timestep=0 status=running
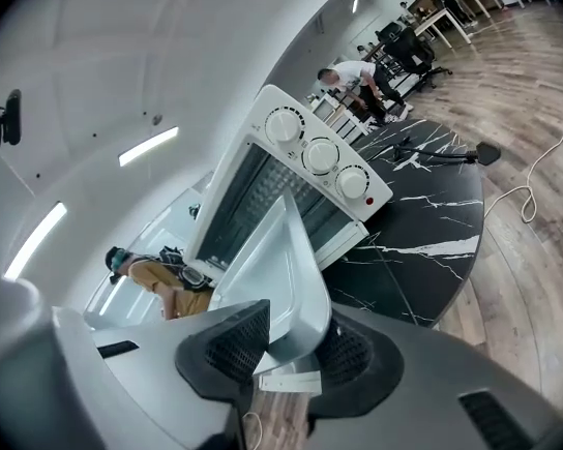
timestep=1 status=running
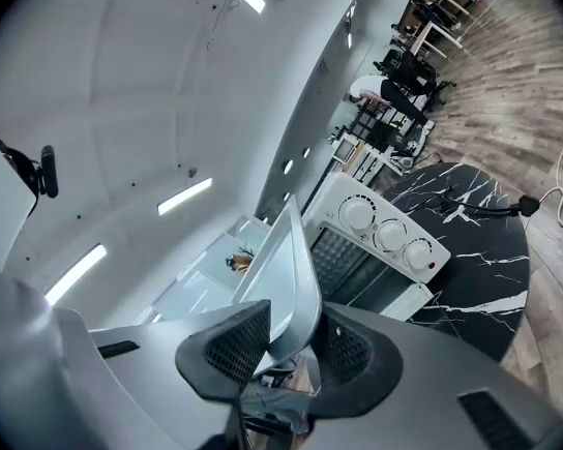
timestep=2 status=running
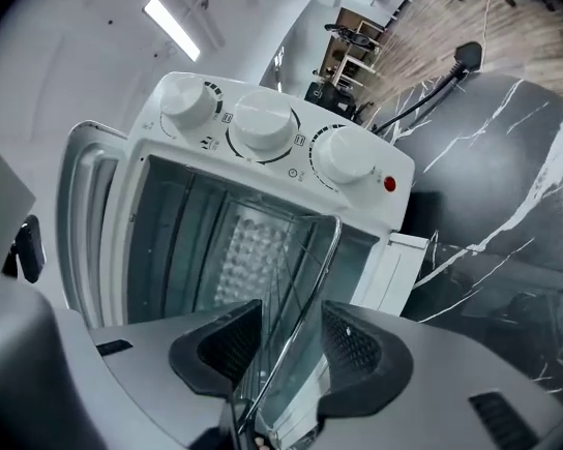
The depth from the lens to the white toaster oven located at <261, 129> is 0.081 m.
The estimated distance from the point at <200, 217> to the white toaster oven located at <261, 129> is 0.245 m.
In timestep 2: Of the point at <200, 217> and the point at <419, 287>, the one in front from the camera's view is the point at <419, 287>.
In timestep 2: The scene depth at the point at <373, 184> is 0.104 m.
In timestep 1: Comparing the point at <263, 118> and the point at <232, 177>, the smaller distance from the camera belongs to the point at <263, 118>.
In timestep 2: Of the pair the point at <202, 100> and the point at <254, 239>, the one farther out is the point at <254, 239>.
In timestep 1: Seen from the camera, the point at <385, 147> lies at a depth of 2.399 m.
